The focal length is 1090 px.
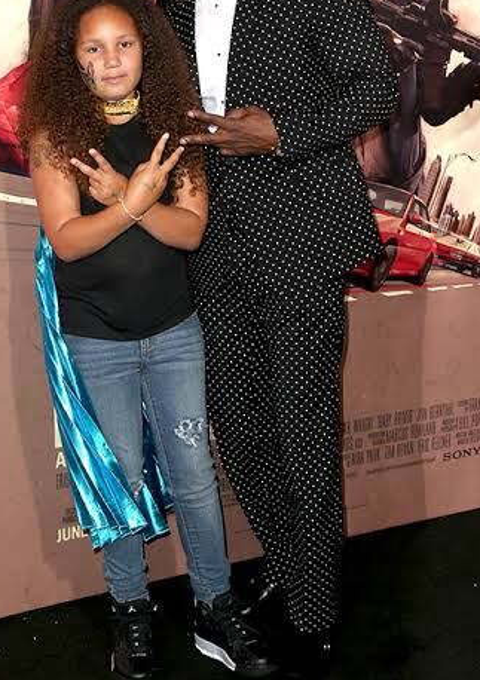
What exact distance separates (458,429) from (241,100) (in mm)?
1407

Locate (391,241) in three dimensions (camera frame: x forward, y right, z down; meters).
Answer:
(2.83, 0.39, -0.26)

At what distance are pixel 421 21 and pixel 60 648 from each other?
1.76 metres

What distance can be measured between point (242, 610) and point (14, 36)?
4.52 ft

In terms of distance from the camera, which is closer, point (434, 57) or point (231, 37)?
point (231, 37)

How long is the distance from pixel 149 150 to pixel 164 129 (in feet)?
0.19

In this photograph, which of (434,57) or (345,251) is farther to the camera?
(434,57)

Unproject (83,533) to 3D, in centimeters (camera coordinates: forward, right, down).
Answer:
(268, -38, 47)

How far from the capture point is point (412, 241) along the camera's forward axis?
113 inches

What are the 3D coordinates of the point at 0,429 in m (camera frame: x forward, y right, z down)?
(2.52, -0.55, 0.21)

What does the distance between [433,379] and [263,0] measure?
133 cm

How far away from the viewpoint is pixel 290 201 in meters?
2.15

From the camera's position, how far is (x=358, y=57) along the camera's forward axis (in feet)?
6.79

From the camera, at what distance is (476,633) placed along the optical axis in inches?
100

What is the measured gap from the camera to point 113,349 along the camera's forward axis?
217 cm

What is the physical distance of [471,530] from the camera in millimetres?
3084

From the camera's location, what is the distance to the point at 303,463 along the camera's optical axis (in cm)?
228

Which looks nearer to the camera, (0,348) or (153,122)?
(153,122)

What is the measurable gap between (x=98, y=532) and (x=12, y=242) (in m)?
0.67

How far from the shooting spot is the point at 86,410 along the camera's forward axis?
2224 millimetres

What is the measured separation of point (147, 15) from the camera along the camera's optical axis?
2.05m
